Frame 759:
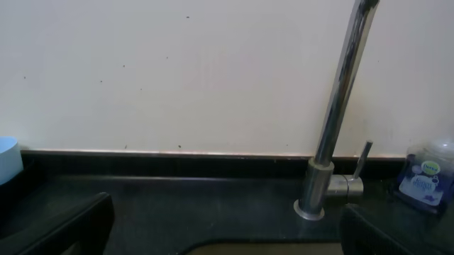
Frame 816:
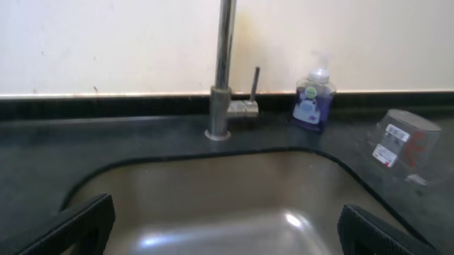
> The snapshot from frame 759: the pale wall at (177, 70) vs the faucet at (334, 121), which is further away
the pale wall
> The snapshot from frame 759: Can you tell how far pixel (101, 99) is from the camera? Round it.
roughly 40cm
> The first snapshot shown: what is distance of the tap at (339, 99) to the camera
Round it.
roughly 30cm
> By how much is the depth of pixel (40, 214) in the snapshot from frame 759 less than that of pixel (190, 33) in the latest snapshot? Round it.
9cm
